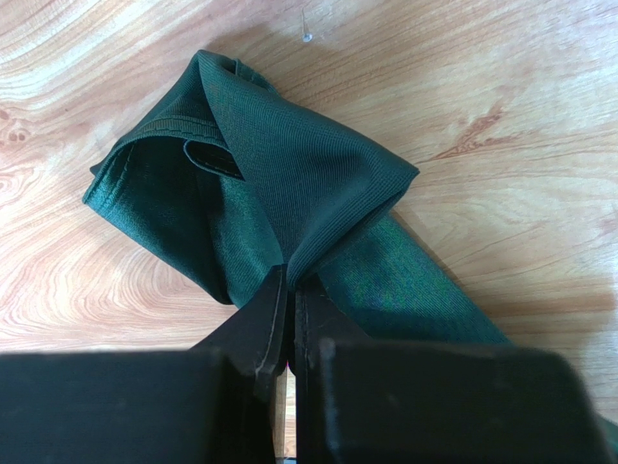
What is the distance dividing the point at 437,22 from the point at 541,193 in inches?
2.50

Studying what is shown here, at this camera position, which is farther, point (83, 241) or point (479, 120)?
point (83, 241)

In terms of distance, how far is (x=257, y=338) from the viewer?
8.4 centimetres

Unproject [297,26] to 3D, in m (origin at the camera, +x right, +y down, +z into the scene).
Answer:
(-0.003, -0.062, 0.125)

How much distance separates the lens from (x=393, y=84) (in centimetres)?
12.8

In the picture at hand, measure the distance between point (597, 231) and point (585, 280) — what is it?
0.021m

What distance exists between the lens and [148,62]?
14.4 cm

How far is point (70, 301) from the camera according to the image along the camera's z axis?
0.845ft

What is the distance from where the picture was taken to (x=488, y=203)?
14.3 centimetres

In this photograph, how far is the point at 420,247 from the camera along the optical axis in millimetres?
161

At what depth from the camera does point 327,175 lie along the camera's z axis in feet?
0.409

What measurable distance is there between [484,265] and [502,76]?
70 millimetres

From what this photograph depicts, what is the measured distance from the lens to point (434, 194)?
14.7cm

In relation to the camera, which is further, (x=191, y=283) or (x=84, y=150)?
(x=191, y=283)

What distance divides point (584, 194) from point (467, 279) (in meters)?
0.050

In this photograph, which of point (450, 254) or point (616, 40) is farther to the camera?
point (450, 254)

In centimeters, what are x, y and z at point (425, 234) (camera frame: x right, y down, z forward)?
(4.3, 0.1, 15.7)
